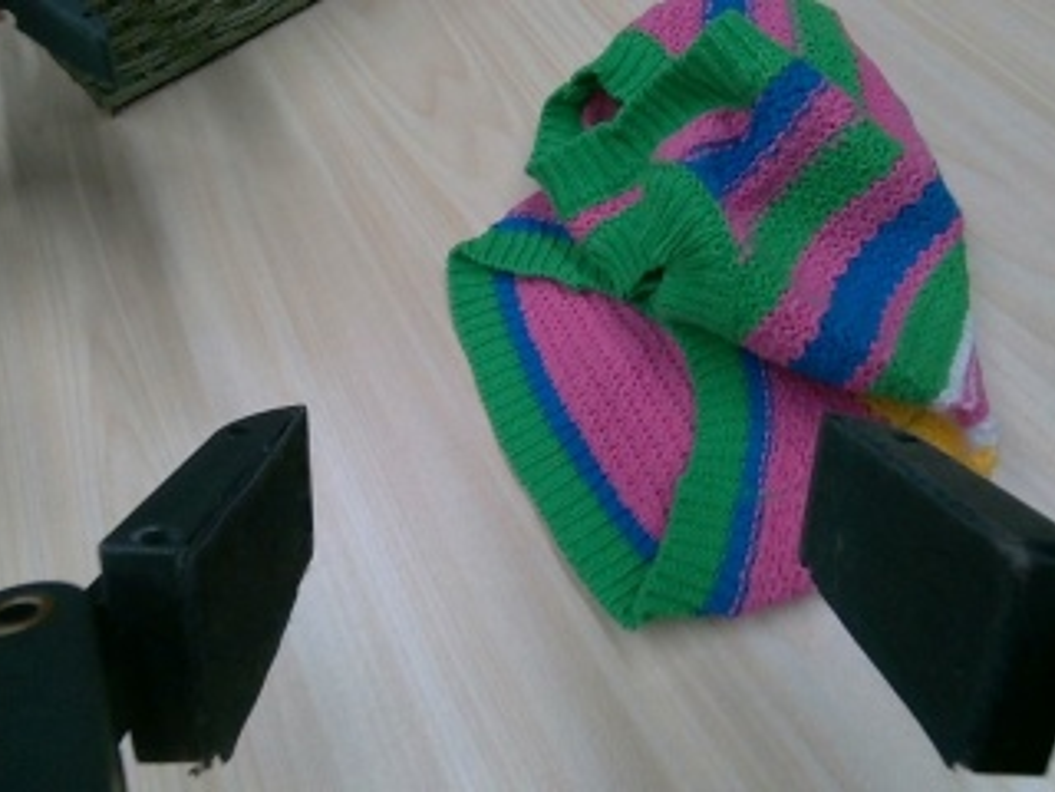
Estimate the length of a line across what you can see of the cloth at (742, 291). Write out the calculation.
Real size ≈ 14.7 cm
Endpoints: (499, 436), (938, 176)
Size in pixels = √((938 − 499)² + (436 − 176)²) = 510 px
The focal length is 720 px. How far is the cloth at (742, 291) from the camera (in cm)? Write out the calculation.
Depth = focal length × real size / size in pixels = 720 × 14.7 / 510 = 20.8 cm
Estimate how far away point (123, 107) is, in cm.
35.4
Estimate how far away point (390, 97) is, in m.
0.312
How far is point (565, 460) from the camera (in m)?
0.223
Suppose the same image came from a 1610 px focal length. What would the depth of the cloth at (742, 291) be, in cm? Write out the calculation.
Depth = focal length × real size / size in pixels = 1610 × 14.7 / 510 = 46.4 cm
